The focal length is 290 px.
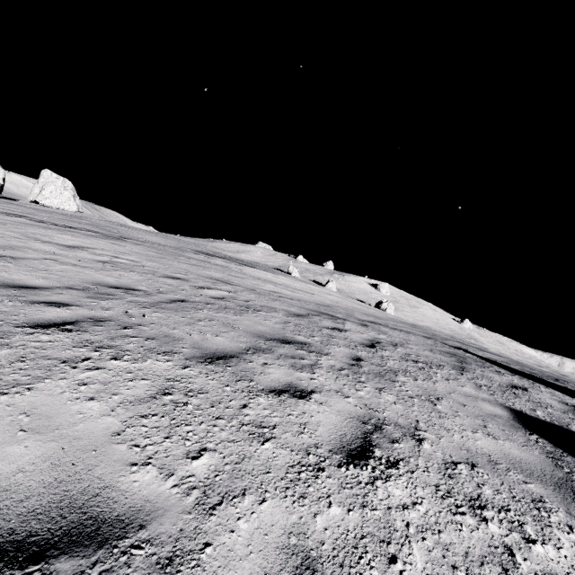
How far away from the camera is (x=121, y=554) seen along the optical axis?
1.53 m

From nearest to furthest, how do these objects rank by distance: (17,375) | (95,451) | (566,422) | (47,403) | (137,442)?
(95,451)
(137,442)
(47,403)
(17,375)
(566,422)

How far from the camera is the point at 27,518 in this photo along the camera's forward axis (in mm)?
1592

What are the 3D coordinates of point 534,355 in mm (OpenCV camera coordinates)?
(66802, 18374, 77875)

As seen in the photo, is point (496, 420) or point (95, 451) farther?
point (496, 420)

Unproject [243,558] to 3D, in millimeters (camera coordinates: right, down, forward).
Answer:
(-249, 1548, 1643)

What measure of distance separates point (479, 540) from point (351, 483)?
0.94 metres

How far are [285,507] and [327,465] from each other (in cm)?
58

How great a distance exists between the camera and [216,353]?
4094 millimetres

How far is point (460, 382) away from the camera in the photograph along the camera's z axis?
5664mm

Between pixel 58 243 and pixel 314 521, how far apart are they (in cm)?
1185

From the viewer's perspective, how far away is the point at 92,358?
10.6ft

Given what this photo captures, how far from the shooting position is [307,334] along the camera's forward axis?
6.27 m

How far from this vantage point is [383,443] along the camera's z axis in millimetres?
2924

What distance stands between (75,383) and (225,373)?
4.94 ft

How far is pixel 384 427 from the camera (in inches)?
128

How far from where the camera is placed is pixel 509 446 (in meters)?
3.53

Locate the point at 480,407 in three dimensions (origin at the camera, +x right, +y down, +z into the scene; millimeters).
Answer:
(3077, 1915, 4590)

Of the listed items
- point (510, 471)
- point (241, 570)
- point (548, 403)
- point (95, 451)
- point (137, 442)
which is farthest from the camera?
point (548, 403)

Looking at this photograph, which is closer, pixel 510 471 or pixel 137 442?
pixel 137 442

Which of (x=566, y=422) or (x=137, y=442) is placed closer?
(x=137, y=442)

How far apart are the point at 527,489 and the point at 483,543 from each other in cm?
114

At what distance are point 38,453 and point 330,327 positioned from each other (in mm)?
6063
